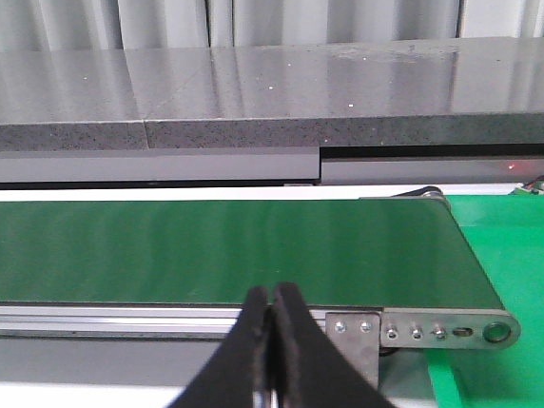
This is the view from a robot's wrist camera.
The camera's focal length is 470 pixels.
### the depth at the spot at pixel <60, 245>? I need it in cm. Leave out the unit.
38

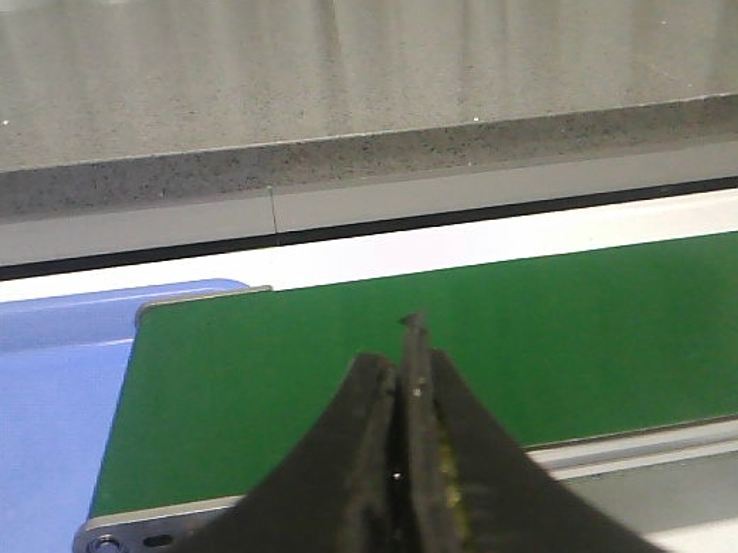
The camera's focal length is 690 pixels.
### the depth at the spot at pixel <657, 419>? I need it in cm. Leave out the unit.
31

